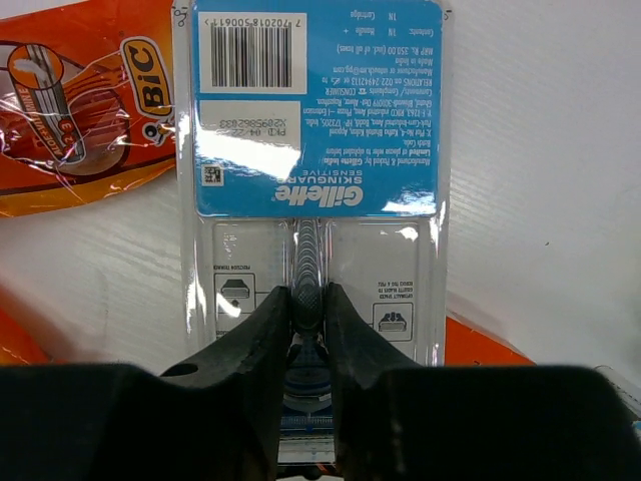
Based on this photo, what's the distance between the orange foil packet seen at x=80, y=111 and pixel x=364, y=244?
115 mm.
Of the two, the orange foil packet seen at x=80, y=111 and the white table seen at x=541, y=150, which is closest to the camera?
The orange foil packet.
How far from the camera would you say the blue card seen at x=315, y=120 is?
124 mm.
How far off is pixel x=52, y=66 from whoever took this picture?
142 mm.
Quick one: depth of pixel x=364, y=244?
145 mm.
Between the white table seen at x=541, y=150 and the blue card seen at x=315, y=120, how far is it?
112 mm.
